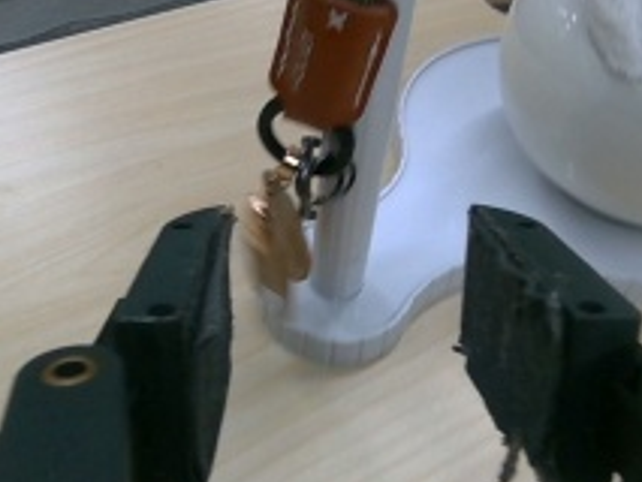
<question>How far is the point at (595,85) located from the point at (113,34)? [mm] A rough figure will do.</question>
<answer>~263 mm</answer>
<question>Distance from camera to the point at (595,85) minus distance to the point at (405,16): what is it? [mm] A rough figure will do.</question>
<answer>~61 mm</answer>
<question>The point at (236,28) or the point at (299,468): which one is nearer the camera?</question>
<answer>The point at (299,468)</answer>
<question>Along the viewing direction, how far away is the point at (173,447)? [mm] A rough figure will do.</question>
<answer>~78 mm</answer>
